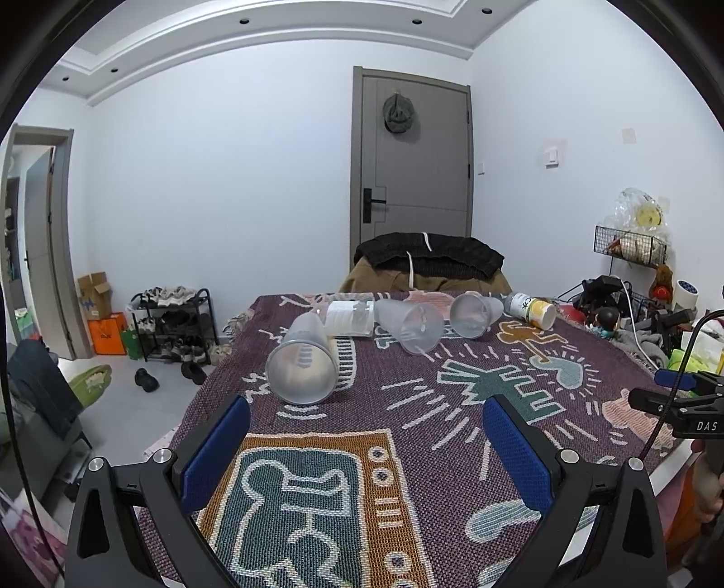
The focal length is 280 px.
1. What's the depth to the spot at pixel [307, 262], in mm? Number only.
1848
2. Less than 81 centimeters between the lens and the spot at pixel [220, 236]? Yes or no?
no
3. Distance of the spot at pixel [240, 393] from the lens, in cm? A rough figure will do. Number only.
33
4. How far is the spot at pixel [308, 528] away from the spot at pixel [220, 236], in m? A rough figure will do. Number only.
1.93
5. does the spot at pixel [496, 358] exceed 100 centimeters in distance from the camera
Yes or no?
no
